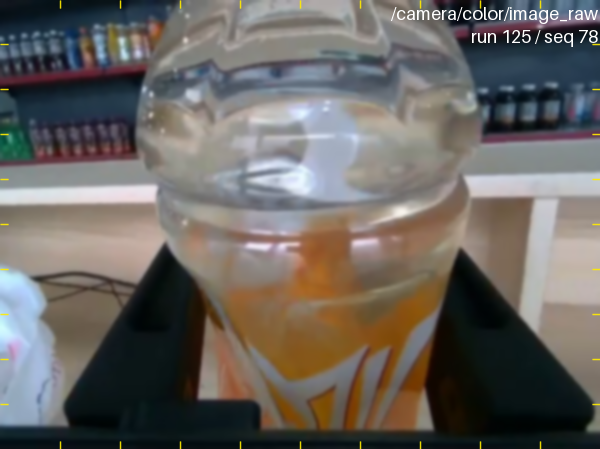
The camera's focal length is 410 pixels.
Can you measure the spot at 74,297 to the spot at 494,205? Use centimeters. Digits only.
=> 52.1
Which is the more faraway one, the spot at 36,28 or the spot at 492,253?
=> spot at 36,28
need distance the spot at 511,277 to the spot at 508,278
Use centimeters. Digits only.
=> 1.2
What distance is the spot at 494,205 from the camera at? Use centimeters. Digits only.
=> 41.6
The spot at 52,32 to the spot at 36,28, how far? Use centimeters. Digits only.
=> 13.5
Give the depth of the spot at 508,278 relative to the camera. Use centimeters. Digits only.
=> 38.5
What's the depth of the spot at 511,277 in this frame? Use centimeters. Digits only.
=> 37.3
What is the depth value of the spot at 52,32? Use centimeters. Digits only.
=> 175.4
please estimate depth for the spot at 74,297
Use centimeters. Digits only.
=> 53.0
